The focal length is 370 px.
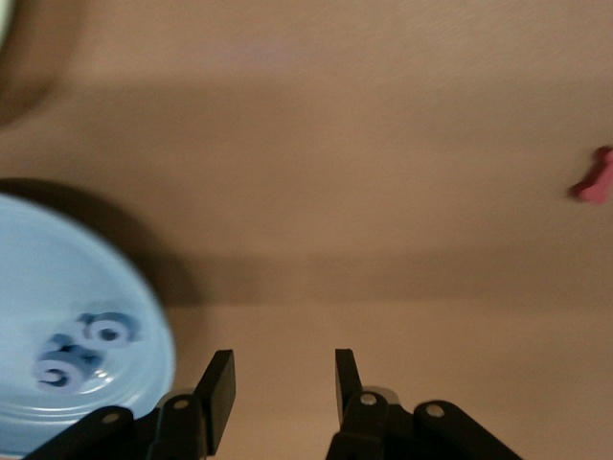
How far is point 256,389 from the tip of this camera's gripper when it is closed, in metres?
0.124

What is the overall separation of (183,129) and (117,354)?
156 millimetres

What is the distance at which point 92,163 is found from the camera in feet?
0.655

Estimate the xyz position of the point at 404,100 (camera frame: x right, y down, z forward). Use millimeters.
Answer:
(50, -69, 193)

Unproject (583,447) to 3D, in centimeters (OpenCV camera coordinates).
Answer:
(23.5, 18.4, 31.5)

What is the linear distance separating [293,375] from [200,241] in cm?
12.0

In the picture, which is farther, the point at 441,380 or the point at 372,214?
the point at 441,380

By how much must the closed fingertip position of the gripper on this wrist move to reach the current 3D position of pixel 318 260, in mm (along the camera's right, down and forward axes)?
(17, -42, 65)

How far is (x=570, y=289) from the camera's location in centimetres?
24.6

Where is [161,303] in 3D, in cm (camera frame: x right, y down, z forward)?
(-9.5, 4.6, 23.7)

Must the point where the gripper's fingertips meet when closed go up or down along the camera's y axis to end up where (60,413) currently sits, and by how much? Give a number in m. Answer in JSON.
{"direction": "down", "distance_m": 0.069}

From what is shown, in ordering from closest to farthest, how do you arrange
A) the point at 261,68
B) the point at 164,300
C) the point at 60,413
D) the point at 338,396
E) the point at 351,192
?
the point at 338,396
the point at 261,68
the point at 351,192
the point at 164,300
the point at 60,413

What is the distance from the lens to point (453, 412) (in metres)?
0.106

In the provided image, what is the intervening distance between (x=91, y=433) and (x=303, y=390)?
0.193 meters

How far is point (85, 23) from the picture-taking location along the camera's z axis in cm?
17.4

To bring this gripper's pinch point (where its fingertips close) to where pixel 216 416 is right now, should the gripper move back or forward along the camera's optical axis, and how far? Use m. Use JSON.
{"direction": "back", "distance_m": 0.036}

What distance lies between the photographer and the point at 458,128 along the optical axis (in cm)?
20.0

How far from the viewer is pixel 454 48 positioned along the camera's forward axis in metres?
0.184

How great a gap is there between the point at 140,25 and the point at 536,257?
260 mm

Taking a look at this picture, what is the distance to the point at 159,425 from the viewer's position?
103 mm

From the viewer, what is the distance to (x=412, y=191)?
8.41 inches

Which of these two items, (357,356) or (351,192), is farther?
(357,356)

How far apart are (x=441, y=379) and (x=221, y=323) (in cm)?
16.7

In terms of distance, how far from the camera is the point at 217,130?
0.196 m

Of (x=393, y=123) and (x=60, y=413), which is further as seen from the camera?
(x=60, y=413)

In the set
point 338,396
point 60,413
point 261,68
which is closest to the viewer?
point 338,396

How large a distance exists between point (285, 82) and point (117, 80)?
8.4 cm
